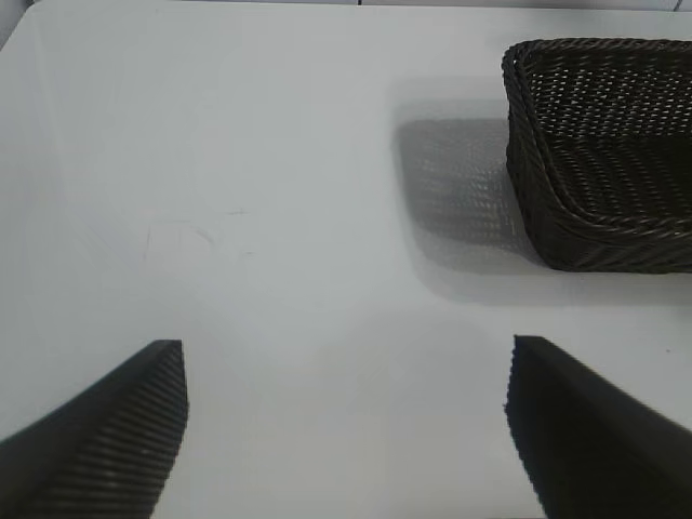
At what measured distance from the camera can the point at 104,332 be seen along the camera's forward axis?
38.8cm

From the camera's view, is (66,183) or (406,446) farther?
(66,183)

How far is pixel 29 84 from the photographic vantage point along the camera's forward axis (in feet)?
1.80

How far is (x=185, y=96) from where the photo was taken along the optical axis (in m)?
0.55

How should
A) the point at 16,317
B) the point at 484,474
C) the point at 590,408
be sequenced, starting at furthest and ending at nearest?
the point at 16,317 > the point at 484,474 > the point at 590,408

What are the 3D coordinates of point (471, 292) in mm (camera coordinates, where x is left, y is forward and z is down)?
(-91, 425, 36)

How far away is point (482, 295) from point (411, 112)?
8.58 inches

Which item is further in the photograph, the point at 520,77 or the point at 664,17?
the point at 664,17

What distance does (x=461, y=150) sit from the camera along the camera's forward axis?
1.719ft

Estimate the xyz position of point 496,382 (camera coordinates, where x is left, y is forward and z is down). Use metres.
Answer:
(-0.098, 0.380, 0.093)

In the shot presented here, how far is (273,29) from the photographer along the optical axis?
0.63 m

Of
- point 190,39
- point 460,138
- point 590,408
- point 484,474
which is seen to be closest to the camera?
point 590,408

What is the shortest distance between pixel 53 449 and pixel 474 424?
32.2cm

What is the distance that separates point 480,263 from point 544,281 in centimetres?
5.0

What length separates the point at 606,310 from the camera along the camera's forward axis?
0.42m

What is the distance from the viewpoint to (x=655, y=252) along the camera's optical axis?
0.39 m

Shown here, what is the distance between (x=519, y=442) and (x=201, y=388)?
0.29 m

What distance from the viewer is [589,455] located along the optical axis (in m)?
0.09

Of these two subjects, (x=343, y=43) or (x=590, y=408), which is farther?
(x=343, y=43)

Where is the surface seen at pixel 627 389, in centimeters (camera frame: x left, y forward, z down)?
(-18.7, 38.2, 9.8)

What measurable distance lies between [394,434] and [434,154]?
10.51 inches

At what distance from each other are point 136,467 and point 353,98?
50.3 cm

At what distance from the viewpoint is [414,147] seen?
1.715 ft
